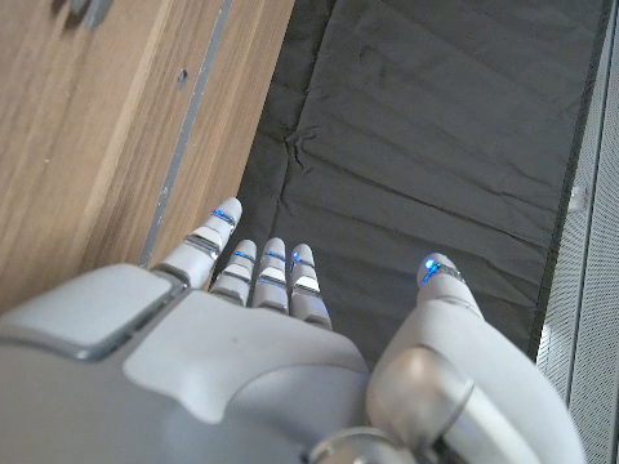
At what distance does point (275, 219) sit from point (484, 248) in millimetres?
539

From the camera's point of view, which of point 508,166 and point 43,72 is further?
point 508,166

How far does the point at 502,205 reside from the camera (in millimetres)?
731

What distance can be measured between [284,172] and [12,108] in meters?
0.509

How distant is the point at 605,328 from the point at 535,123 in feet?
3.278

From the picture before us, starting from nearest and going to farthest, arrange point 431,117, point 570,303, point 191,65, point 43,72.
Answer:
1. point 43,72
2. point 191,65
3. point 431,117
4. point 570,303

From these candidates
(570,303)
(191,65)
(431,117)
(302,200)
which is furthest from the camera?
(570,303)

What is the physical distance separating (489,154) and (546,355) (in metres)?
1.210

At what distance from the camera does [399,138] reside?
69.3 cm

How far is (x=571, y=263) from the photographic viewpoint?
1.353 meters

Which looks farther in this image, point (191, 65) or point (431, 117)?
point (431, 117)

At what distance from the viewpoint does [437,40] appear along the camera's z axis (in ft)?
2.372

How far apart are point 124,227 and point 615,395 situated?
169.1 centimetres

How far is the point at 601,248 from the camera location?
124.4 centimetres

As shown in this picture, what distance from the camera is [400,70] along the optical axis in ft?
2.305

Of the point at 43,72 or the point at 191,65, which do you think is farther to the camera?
the point at 191,65

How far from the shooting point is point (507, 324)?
716 mm

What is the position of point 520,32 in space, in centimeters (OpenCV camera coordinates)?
(58.2, -50.6, 76.4)

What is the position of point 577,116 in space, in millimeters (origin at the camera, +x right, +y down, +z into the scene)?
(761, -302, 773)

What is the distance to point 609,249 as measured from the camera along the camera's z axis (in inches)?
47.55

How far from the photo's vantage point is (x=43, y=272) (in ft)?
0.494

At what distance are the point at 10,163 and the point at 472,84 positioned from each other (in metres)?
0.891

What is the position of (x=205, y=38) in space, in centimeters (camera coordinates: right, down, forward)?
(-8.7, -15.2, 25.3)
